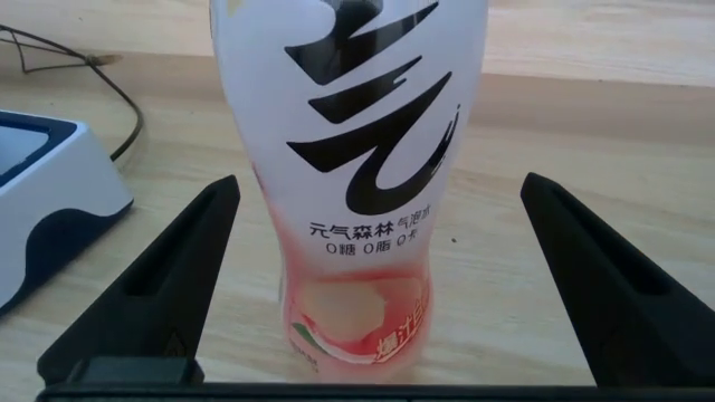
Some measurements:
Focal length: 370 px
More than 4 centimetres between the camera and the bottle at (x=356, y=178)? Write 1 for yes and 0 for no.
1
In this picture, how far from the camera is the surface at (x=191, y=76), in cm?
48.8
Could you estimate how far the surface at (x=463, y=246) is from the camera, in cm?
24.6
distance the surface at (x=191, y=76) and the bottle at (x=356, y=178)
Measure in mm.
489
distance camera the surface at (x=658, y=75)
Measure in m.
0.407
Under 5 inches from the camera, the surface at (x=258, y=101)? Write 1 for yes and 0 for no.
1
